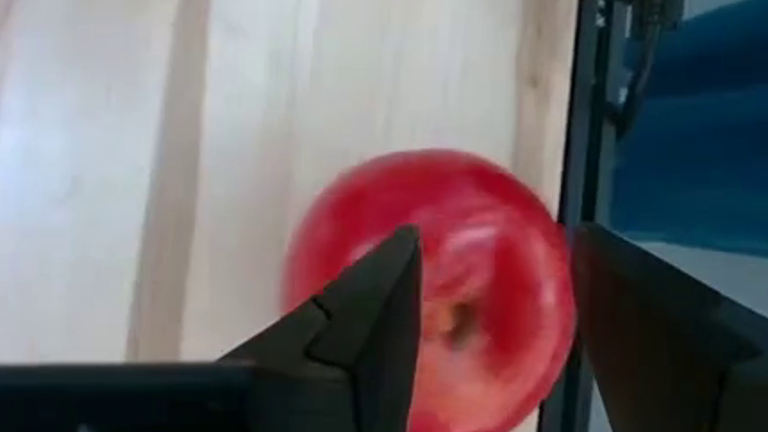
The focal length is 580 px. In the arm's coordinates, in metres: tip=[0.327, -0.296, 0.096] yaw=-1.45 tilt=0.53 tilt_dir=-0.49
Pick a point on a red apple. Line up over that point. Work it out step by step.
Red apple: at (438, 291)
Where the gripper would land: (440, 238)
Error right in the image ≈ 0.000 m
Error up in the image ≈ -0.013 m
Image right, in the arm's axes = (cos(yaw), sin(yaw)) = (cos(-1.45), sin(-1.45)) = (0.121, -0.993)
Image up, in the arm's axes = (-sin(yaw), cos(yaw)) = (0.993, 0.121)
Move = error right × image right + error up × image up = 0.000 × (0.121, -0.993) + (-0.013) × (0.993, 0.121) = (-0.013, -0.002) m
New position = tip + move = (0.327, -0.296) + (-0.013, -0.002) = (0.314, -0.298) m
Length of the move = √((-0.013)² + (-0.002)²) = 0.013 m
Lined up before moving (within 0.02 m)? 0.013 < 0.02, so yes
